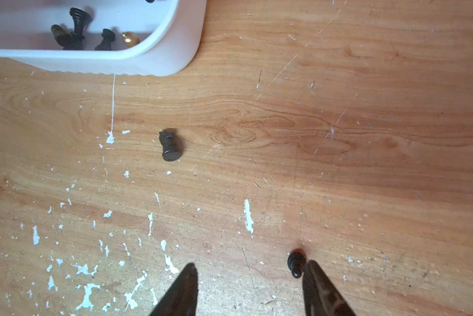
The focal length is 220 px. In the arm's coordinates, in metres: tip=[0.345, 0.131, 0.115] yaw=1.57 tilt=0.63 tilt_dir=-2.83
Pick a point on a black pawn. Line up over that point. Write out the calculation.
Black pawn: at (295, 263)
Where the gripper would land: (278, 227)
Error right in the picture ≈ 0.015 m
Error up in the picture ≈ -0.024 m
Picture right, in the arm's axes = (cos(yaw), sin(yaw)) = (cos(1.57), sin(1.57)) = (0.001, 1.000)
Picture up, in the arm's axes = (-sin(yaw), cos(yaw)) = (-1.000, 0.001)
Move = error right · picture right + error up · picture up = 0.015 · (0.001, 1.000) + (-0.024) · (-1.000, 0.001) = (0.024, 0.015) m
Goal = tip + move = (0.345, 0.131) + (0.024, 0.015) = (0.369, 0.146) m
Length of the move = √(0.024² + 0.015²) = 0.028 m
Lined up before the move (within 0.02 m)? 0.028 ≥ 0.02, so no
